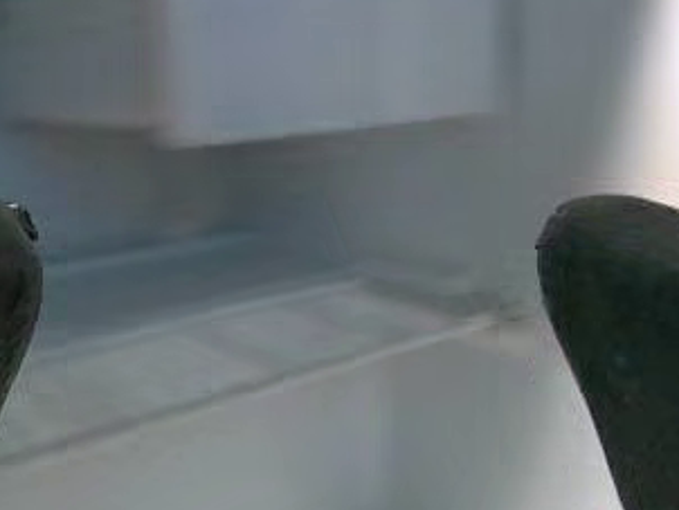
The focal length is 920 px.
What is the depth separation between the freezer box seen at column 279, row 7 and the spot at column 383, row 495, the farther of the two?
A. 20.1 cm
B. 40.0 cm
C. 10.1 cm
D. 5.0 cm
A.
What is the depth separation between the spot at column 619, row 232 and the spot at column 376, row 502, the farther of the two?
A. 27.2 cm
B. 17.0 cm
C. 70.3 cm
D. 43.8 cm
D.
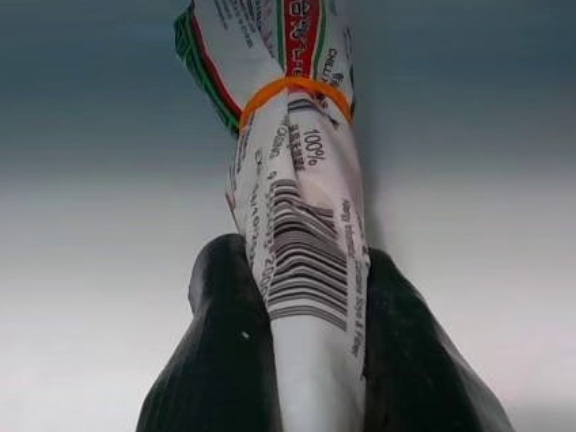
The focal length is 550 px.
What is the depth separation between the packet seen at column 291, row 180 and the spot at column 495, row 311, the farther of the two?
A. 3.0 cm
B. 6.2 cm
A.
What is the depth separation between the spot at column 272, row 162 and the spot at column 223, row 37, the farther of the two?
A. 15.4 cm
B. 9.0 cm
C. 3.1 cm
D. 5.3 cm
C.
